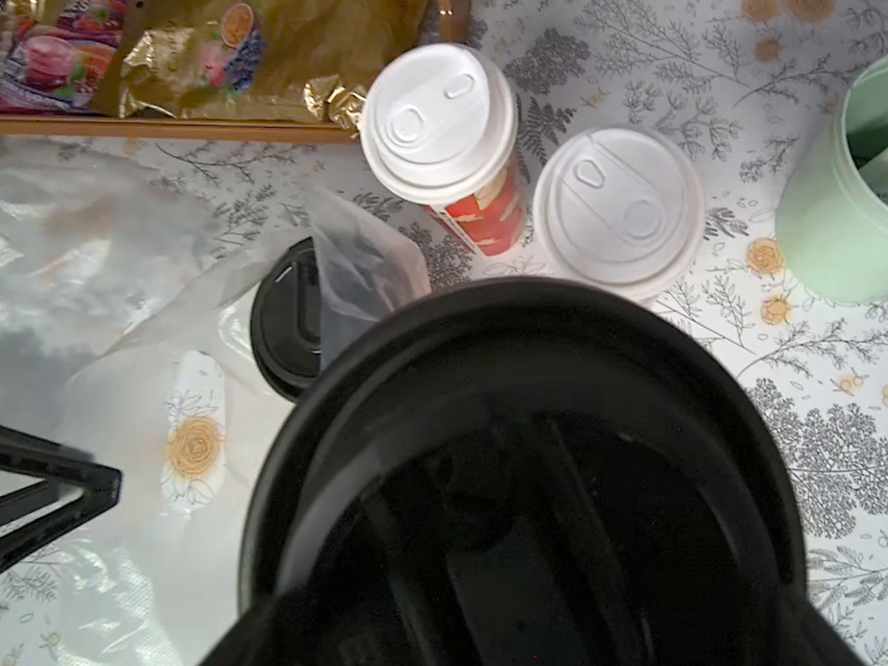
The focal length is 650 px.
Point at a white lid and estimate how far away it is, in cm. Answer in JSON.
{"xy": [616, 188], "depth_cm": 32.8}
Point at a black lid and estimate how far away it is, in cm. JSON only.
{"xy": [283, 324], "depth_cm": 33.6}
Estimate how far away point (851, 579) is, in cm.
42.8
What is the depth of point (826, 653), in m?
0.080
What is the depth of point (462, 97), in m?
0.354
